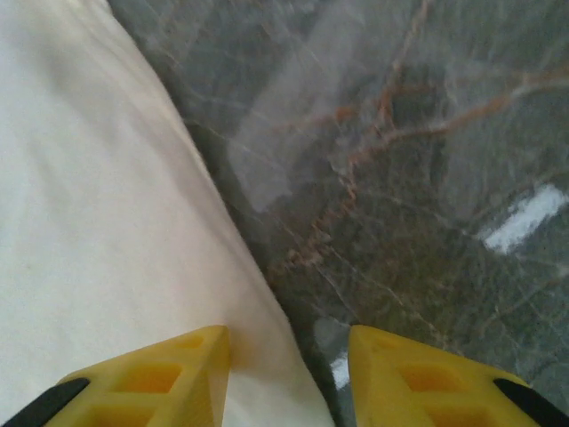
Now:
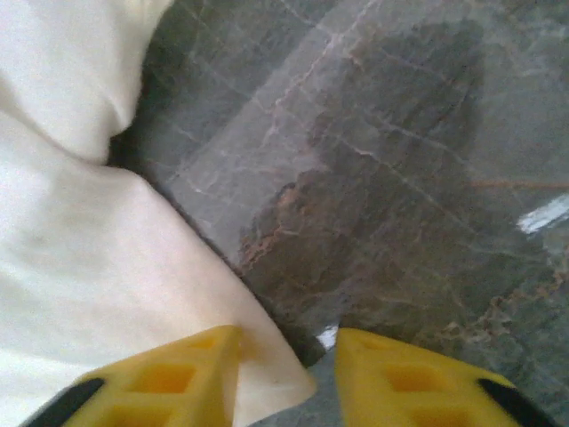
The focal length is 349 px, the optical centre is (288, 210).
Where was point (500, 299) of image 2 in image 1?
[316, 220]
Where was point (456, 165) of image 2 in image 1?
[252, 117]
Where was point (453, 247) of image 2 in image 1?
[271, 184]
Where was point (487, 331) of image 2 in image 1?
[317, 251]
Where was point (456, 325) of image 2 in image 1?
[293, 251]
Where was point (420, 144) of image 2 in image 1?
[224, 107]
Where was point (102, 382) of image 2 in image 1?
on the gripper
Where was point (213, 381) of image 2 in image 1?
on the gripper
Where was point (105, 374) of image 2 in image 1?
on the gripper
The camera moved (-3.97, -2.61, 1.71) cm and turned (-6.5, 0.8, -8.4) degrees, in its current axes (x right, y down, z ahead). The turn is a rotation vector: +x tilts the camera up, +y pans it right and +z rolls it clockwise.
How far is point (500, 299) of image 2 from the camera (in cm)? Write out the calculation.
In image 1: (316, 220)
Lens distortion: small
Corrected for the turn = (316, 220) rotated by (6.5, -0.8, 8.4) degrees = (312, 184)
Shift in x = 312 − 500 = -188 px
Pixels from centre = 312 − 288 = 24 px
Depth = (focal length × move right − pixels from centre × move ahead) / shift = (349 × (-3.97) − 24 × 1.71) / (-188) = (-1385.53 − 41.04) / (-188) = -1426.57 / (-188) = 7.6 cm
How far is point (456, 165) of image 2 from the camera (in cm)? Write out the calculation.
In image 1: (252, 117)
Lens distortion: small
Corrected for the turn = (252, 117) rotated by (6.5, -0.8, 8.4) degrees = (263, 68)
Shift in x = 263 − 456 = -193 px
Pixels from centre = 263 − 288 = -25 px
Depth = (focal length × move right − pixels from centre × move ahead) / shift = (349 × (-3.97) − (-25) × 1.71) / (-193) = (-1385.53 − (-42.75)) / (-193) = -1342.78 / (-193) = 7.0 cm
